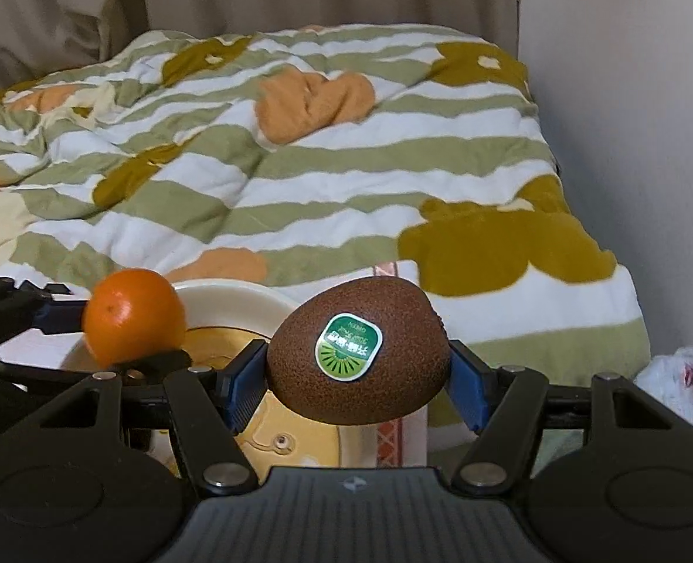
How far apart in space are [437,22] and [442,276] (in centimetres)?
108.1

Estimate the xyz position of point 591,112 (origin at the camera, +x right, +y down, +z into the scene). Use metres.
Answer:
(0.484, -0.324, 0.717)

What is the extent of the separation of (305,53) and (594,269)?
811 mm

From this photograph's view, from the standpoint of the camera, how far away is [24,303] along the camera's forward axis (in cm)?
18.2

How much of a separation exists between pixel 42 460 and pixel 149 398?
0.036 m

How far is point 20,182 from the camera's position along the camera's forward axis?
0.759m

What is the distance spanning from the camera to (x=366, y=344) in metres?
0.121

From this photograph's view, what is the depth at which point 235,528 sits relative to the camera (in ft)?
0.159

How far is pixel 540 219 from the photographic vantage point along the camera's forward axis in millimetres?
420

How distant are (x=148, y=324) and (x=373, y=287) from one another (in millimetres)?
128

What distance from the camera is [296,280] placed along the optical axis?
0.473 metres

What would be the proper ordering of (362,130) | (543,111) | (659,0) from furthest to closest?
(543,111)
(362,130)
(659,0)

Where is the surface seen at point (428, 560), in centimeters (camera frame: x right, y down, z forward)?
(0.9, 3.3, 4.4)

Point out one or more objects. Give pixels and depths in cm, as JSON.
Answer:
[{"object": "white plastic bag", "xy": [682, 376], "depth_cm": 45.8}, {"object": "green-striped duvet", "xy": [230, 166], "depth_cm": 65.4}, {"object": "brown kiwi", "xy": [357, 359], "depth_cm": 12.0}, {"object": "orange", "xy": [135, 318], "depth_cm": 19.9}]

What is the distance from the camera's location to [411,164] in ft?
2.095

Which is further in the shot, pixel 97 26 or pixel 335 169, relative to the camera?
pixel 97 26

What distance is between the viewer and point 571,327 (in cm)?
35.6

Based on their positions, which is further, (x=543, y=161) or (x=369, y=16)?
(x=369, y=16)
